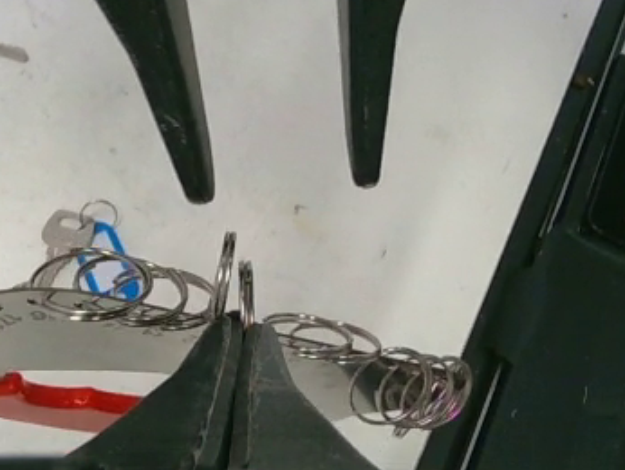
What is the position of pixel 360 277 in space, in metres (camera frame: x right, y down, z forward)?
(0.024, 0.022, 0.362)

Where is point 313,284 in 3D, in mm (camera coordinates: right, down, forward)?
(0, 25, 355)

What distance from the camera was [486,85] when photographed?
0.44 m

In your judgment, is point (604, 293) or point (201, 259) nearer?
point (201, 259)

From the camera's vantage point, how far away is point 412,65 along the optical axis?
0.43 metres

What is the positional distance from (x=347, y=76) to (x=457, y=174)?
0.854ft

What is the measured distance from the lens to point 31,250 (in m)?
0.34

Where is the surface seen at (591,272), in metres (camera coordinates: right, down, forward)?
(0.150, 0.020, 0.390)

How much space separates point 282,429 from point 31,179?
0.993ft

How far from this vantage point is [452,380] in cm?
20.0

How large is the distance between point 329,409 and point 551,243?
253 mm

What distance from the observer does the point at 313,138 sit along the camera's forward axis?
1.295ft

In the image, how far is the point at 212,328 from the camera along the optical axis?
0.14 meters

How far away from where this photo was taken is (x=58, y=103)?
375 millimetres

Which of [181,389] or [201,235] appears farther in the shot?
[201,235]

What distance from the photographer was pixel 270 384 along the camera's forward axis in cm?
10.5

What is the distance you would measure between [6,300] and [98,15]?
11.69 inches

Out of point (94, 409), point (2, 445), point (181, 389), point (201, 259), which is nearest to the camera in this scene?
point (181, 389)

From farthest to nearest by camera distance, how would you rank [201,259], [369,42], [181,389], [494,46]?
1. [494,46]
2. [201,259]
3. [369,42]
4. [181,389]

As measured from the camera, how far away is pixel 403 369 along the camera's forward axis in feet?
0.61

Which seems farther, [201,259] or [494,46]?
[494,46]

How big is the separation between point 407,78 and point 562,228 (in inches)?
4.88

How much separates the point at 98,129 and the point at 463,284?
0.682 ft
